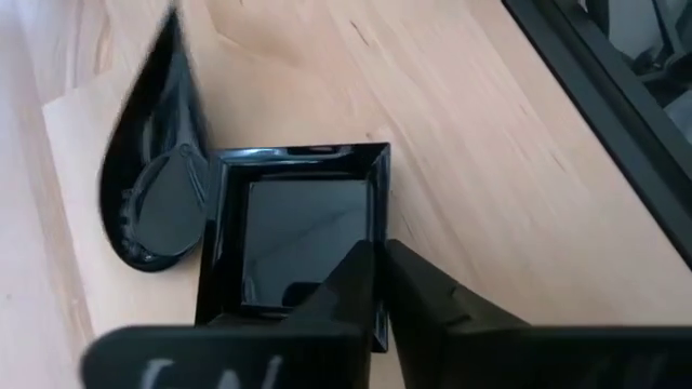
<question>what is distance of the glossy black square plate at (x=292, y=233) to the camera
[centimeters] Just the number.</question>
<answer>12.1</answer>
<question>Tell me by how much the spot at pixel (x=480, y=198) is farther from the camera than the spot at pixel (x=429, y=345). [centimeters] Just the number.</question>
<answer>5.7</answer>
<question>Who's closer to the camera, the spot at pixel (x=216, y=157) or the spot at pixel (x=342, y=22)?</question>
<answer>spot at pixel (x=216, y=157)</answer>
<question>camera to the black teardrop plate at (x=157, y=185) distance pls
[centimeters] Just the number.</question>
<answer>14.1</answer>
